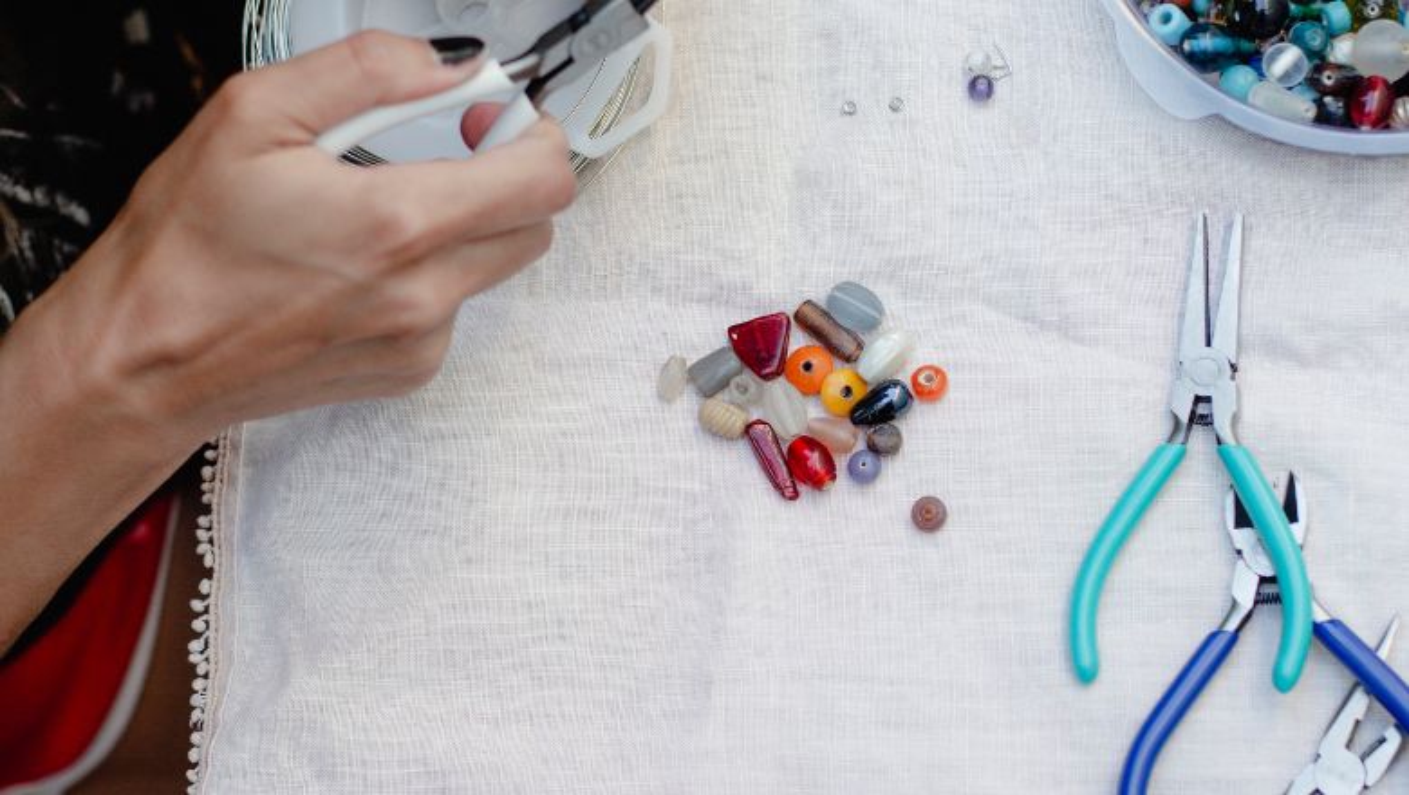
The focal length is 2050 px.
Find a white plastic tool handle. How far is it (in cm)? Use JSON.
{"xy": [438, 103], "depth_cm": 48.6}
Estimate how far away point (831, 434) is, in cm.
57.6
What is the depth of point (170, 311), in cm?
49.6
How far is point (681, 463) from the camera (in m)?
0.580
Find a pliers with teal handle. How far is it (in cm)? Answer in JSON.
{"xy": [1249, 479], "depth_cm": 55.5}
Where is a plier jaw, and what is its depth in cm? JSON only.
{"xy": [1209, 342], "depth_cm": 57.0}
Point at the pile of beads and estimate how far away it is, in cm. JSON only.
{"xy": [804, 373], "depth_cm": 58.1}
